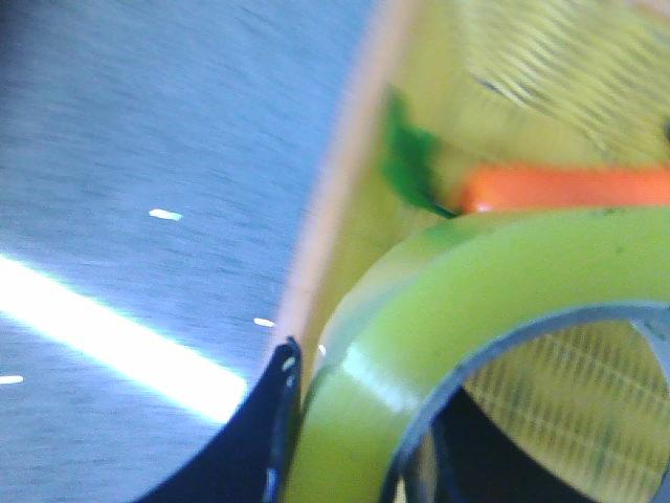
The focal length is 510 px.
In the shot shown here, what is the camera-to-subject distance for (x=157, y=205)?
0.851ft

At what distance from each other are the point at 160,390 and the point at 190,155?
11.7cm

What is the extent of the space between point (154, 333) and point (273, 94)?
0.135 m

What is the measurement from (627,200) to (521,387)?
10.1 centimetres

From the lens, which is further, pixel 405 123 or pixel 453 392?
pixel 405 123

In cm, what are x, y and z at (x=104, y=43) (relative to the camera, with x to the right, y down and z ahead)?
(-12.0, -10.1, 26.5)

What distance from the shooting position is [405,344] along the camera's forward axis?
76 millimetres

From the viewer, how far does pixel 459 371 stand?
75mm

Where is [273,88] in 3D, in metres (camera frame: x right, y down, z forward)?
(-0.034, -0.079, 0.267)

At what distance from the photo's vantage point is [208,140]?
0.263m

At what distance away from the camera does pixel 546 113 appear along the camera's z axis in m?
0.256

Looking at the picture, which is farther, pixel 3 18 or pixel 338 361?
pixel 3 18

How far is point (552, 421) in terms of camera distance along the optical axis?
0.254 m

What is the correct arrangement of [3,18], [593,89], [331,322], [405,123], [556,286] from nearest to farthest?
[556,286] → [331,322] → [405,123] → [593,89] → [3,18]

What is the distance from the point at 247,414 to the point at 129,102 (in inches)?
8.82

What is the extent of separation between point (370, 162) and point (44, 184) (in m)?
0.170

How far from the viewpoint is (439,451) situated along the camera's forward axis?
73mm

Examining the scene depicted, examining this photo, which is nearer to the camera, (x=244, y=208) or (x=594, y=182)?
(x=594, y=182)

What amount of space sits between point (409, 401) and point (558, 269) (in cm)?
2.9

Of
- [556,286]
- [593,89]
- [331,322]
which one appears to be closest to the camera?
[556,286]

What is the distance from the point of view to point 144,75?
26.5 centimetres

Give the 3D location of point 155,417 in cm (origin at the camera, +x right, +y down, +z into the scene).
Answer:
(-8.9, 8.6, 25.1)

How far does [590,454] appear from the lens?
254 mm
